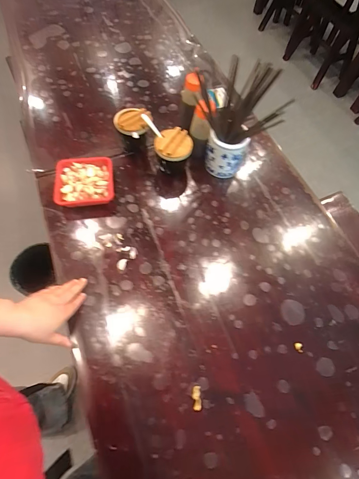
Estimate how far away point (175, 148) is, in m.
0.684
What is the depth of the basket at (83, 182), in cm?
68.5
